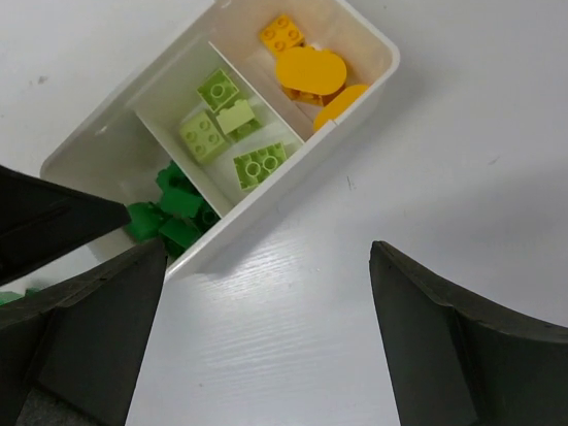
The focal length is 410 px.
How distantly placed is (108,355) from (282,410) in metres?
0.297

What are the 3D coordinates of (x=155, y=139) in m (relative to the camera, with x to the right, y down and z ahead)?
(-0.125, -0.071, 0.387)

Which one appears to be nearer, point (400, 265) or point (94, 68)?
point (400, 265)

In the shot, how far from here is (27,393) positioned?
2.80 inches

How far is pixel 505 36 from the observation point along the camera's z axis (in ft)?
1.137

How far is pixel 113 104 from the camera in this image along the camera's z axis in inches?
12.47

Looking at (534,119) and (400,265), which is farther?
(534,119)

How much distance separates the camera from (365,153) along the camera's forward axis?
1.192 ft

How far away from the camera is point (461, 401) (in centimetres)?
7.5

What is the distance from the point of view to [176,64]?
0.327m

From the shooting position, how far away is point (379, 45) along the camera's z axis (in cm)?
28.2

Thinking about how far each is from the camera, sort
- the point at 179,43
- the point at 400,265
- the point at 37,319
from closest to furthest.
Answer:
1. the point at 37,319
2. the point at 400,265
3. the point at 179,43

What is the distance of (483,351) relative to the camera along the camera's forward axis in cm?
6.6

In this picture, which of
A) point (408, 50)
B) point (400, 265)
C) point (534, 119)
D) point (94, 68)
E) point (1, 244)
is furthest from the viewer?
point (94, 68)

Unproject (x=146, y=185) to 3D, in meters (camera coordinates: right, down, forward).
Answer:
(-0.136, -0.028, 0.400)

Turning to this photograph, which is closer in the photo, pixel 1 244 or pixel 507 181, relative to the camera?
pixel 1 244

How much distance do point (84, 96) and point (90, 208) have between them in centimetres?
24.8

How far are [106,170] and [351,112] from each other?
23.6 cm

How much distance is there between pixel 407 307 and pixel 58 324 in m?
0.081

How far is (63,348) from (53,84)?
17.48 inches

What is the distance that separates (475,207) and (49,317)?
13.25 inches

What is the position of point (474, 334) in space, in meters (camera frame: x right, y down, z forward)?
(0.033, 0.021, 0.071)

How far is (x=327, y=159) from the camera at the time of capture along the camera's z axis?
0.369 meters
